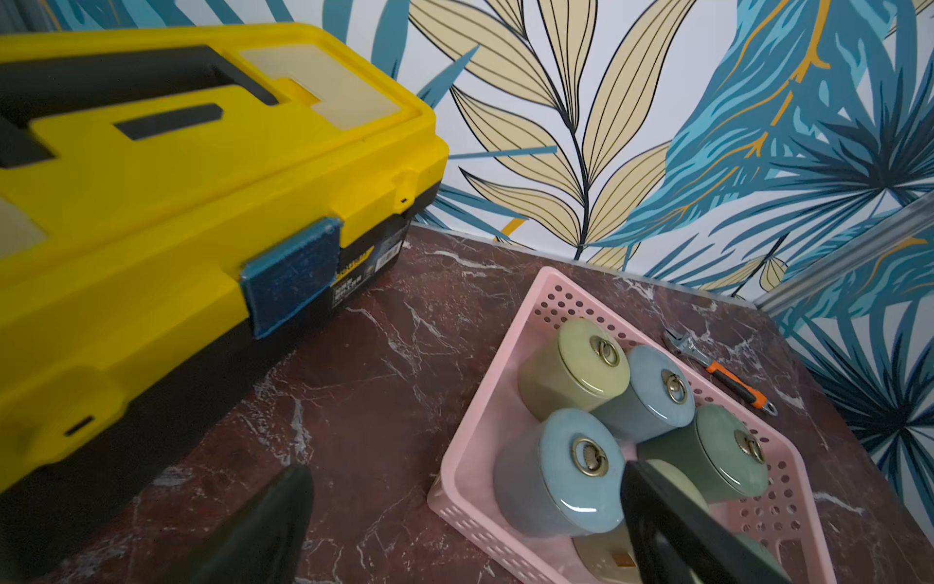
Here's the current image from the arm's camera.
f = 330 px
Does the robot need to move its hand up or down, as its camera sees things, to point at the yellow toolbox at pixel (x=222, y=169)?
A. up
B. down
A
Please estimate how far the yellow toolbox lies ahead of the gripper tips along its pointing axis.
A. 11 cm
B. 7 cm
A
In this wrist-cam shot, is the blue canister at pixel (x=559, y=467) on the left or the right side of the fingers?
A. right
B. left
A
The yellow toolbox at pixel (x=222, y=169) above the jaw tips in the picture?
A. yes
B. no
A
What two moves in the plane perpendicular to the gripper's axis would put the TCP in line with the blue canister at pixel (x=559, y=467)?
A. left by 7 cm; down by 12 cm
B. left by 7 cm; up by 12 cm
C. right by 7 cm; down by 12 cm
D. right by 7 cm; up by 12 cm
C
